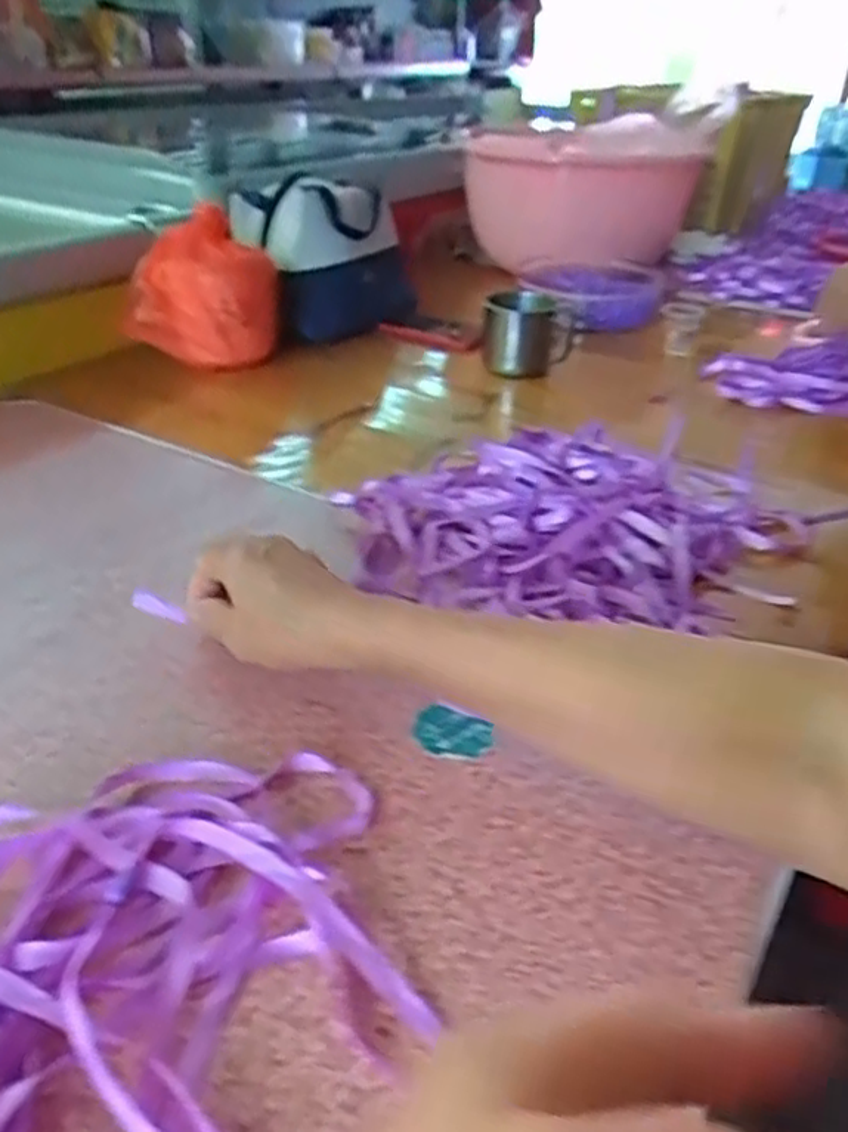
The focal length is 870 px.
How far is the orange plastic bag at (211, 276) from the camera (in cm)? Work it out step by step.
Endpoints: (206, 201), (205, 368)
Physical span ≈ 19.1 cm
Span in pixels = √((206 − 205)² + (368 − 201)²) = 167 px
Depth = focal length × physical span ÷ span in pixels = 870 × 19.1 ÷ 167 = 99.5 cm
